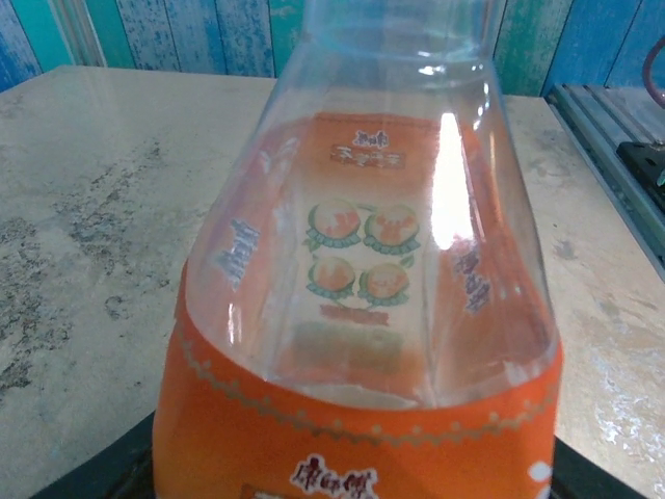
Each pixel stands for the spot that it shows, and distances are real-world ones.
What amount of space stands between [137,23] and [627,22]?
69.8cm

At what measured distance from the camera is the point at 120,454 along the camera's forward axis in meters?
0.060

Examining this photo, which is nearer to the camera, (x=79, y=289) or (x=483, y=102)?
(x=79, y=289)

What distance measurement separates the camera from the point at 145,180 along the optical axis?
362 millimetres

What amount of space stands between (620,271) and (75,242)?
0.392m

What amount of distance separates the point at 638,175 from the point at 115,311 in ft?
1.489

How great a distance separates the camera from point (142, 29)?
24.84 inches

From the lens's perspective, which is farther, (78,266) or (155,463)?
(78,266)

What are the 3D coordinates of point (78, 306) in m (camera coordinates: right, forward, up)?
(-0.159, 0.249, -0.035)

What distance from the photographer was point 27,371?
21.4cm

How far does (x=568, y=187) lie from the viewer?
36.7 centimetres

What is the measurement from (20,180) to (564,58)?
669mm

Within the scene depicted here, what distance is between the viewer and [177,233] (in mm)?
305

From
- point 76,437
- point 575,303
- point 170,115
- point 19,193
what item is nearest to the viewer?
point 76,437

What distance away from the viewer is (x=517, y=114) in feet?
1.615

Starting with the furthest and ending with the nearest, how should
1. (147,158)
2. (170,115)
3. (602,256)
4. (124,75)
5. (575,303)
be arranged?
1. (124,75)
2. (170,115)
3. (147,158)
4. (602,256)
5. (575,303)

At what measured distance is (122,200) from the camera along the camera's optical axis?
338mm

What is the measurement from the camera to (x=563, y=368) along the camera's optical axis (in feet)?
0.725

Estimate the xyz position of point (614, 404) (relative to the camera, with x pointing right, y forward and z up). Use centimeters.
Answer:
(14.3, 20.5, -7.9)

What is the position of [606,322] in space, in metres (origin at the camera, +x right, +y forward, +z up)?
(0.167, 0.246, -0.045)

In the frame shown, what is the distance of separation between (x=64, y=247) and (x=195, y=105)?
275 millimetres

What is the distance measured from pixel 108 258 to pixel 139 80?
39.1 centimetres

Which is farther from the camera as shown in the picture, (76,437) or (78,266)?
(78,266)
